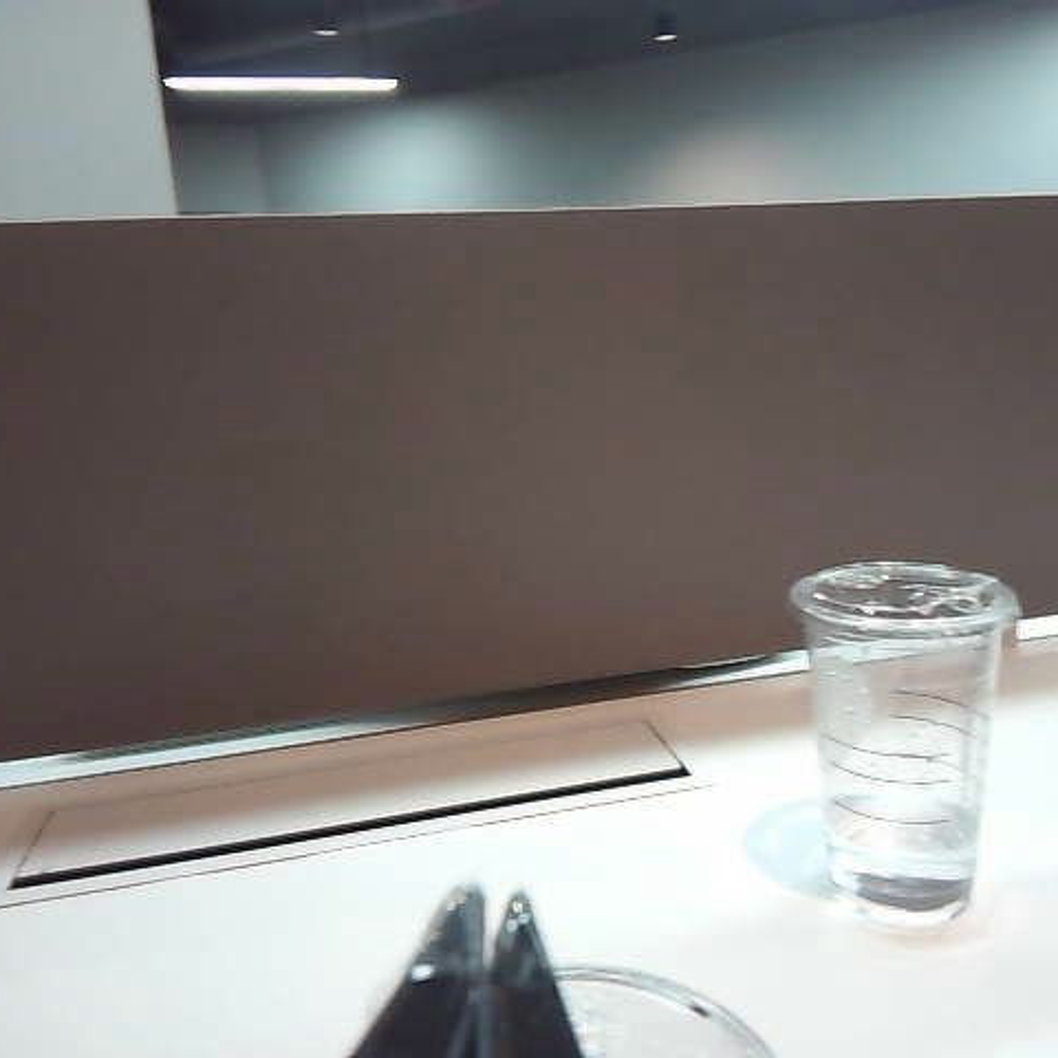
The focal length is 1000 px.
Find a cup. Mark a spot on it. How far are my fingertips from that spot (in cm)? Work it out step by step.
Where the fingertips would meet: at (491, 932), depth ≈ 9.5 cm
Cup: at (902, 633), depth ≈ 42.1 cm
Forward = object depth − fingertip depth = 42.1 − 9.5 = 32.6 cm
Right of the fingertips ≈ 14.1 cm
Down from the fingertips ≈ 0.5 cm
Distance = √(forward² + right² + down²) = √(32.6² + 14.1² + 0.5²) = 35.5 cm
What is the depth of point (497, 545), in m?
0.69
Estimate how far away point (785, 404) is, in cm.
72.1
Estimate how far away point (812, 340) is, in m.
0.71
